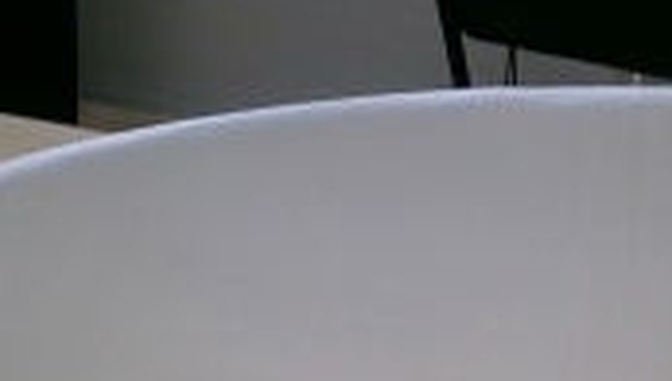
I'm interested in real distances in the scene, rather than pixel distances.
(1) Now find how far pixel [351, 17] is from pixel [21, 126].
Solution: Approximately 1.08 meters
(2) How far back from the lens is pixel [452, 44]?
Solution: Approximately 1.04 meters
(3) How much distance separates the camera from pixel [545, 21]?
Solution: Approximately 0.94 meters
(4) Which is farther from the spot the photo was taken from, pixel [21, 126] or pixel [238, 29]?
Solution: Pixel [238, 29]
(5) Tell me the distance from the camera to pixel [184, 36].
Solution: Approximately 1.73 meters
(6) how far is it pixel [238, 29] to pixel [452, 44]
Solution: Approximately 0.73 meters
